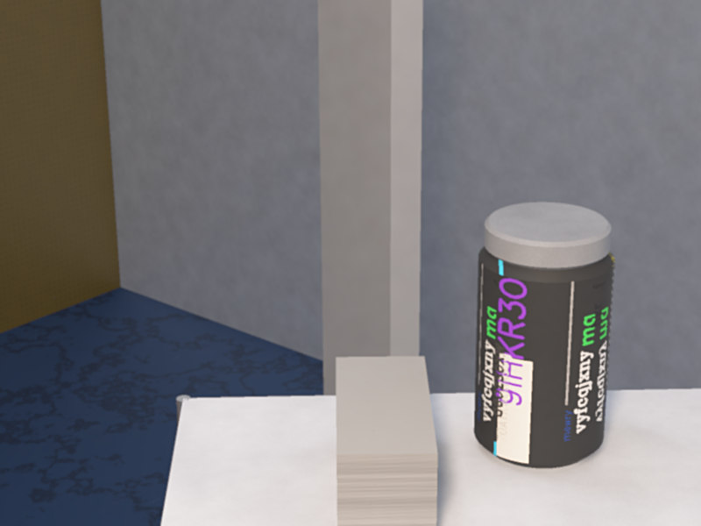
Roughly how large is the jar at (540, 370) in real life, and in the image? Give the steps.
Actual span: about 14.0 cm
Edge pixels: (535, 467), (549, 203)
Span in the image = sqrt((549 - 535)^2 + (467 - 203)^2) = 264 px
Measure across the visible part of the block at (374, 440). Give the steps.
Actual span: about 4.7 cm
Edge pixels: (336, 441), (434, 440)
Span in the image = sqrt((434 - 336)^2 + (441 - 440)^2) = 98 px
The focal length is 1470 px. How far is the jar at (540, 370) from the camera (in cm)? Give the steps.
Depth = focal length * actual span / span in the image = 1470 * 14.0 / 264 = 78.0 cm
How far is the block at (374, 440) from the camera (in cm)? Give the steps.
Depth = focal length * actual span / span in the image = 1470 * 4.7 / 98 = 70.5 cm
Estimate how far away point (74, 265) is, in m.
4.581
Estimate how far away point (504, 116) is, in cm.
355.6
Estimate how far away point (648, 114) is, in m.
3.292
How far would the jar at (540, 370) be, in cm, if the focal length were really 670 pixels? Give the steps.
Depth = focal length * actual span / span in the image = 670 * 14.0 / 264 = 35.5 cm
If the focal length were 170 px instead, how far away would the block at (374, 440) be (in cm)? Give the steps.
Depth = focal length * actual span / span in the image = 170 * 4.7 / 98 = 8.2 cm
